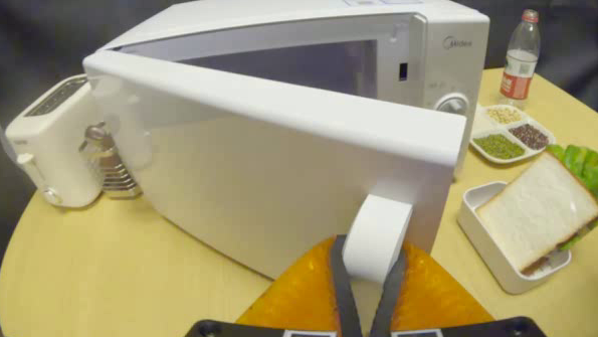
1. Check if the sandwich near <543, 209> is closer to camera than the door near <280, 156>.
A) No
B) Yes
A)
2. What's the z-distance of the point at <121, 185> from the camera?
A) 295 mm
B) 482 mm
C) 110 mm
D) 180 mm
B)
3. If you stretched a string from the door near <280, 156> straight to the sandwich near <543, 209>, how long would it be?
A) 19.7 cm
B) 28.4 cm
B)
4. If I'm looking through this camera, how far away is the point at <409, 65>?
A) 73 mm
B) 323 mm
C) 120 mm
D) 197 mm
B)
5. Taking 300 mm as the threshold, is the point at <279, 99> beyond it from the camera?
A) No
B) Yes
A)
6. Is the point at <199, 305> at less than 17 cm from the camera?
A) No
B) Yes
A)
